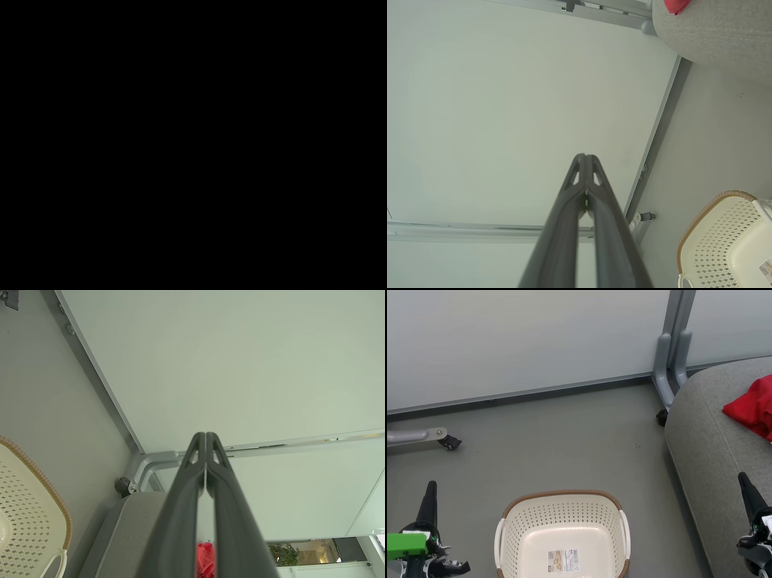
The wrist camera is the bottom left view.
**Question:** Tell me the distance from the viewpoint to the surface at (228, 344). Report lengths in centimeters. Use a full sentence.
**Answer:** The distance between the lens and the surface at (228, 344) is 60.6 centimeters.

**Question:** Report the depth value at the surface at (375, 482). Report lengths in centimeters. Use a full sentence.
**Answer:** From the lens, the surface at (375, 482) is about 96.0 centimeters away.

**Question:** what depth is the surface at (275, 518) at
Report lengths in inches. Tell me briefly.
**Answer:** The surface at (275, 518) sits 49.7 inches from the camera.

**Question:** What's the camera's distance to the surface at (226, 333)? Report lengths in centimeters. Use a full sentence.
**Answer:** The z-distance from the camera to the surface at (226, 333) is 58.6 centimeters.

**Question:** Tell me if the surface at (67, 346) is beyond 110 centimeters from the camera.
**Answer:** nope

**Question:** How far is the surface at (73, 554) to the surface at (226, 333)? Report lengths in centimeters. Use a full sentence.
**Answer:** In the real scene, the surface at (73, 554) and the surface at (226, 333) are separated by 81.3 centimeters, point to point.

